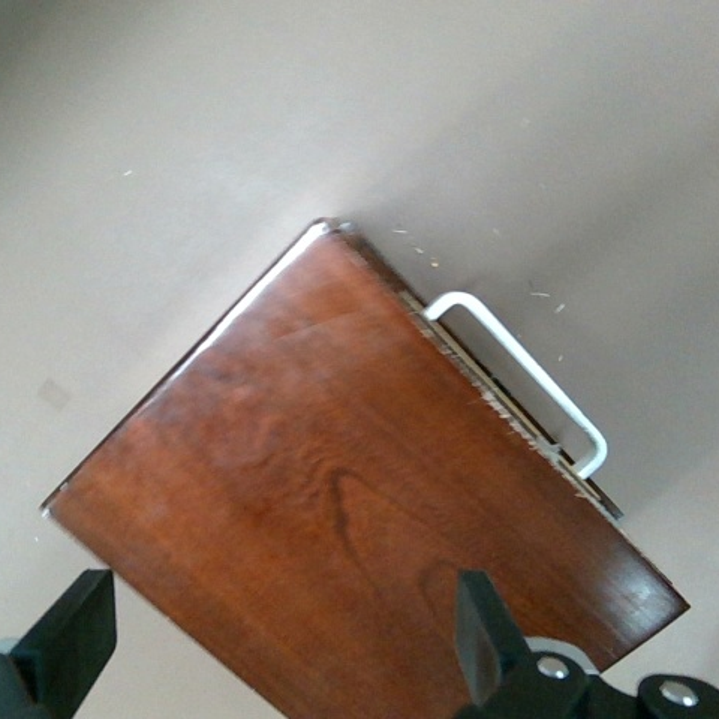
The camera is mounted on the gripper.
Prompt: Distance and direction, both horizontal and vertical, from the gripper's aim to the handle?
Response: right 8.9 cm / up 8.4 cm

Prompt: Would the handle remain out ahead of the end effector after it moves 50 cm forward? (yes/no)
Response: no

